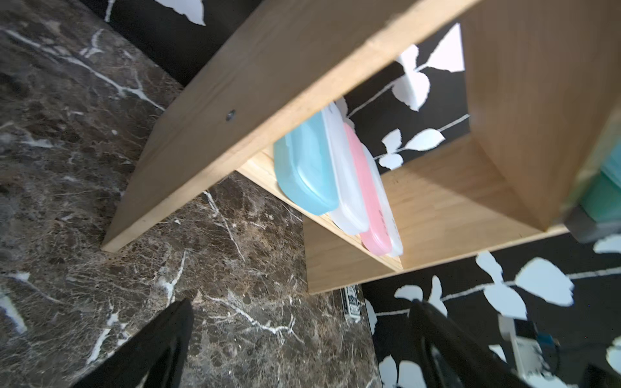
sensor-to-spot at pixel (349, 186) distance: 0.246 meters
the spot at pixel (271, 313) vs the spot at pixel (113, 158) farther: the spot at pixel (271, 313)
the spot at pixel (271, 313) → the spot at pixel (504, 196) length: 0.428 meters
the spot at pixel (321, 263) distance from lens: 0.501 meters
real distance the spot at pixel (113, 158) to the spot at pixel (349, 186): 0.295 meters
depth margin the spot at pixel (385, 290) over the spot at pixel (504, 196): 0.437 meters
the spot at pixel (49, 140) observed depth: 0.231 meters
